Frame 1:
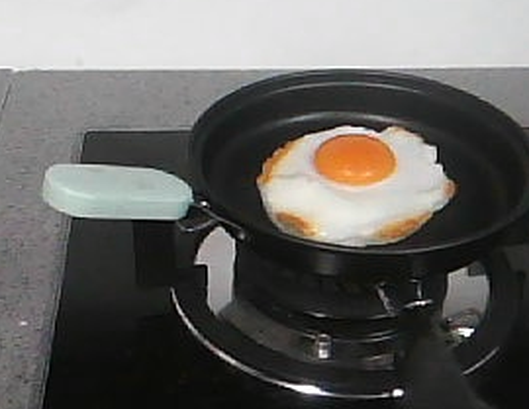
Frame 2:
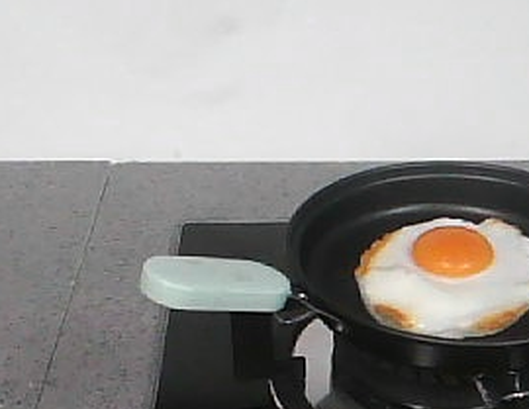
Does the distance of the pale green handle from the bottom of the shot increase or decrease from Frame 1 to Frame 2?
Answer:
Decrease.
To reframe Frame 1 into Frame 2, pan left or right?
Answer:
Left.
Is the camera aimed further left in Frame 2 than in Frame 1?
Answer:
Yes.
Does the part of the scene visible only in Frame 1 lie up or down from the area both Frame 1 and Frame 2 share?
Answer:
Down.
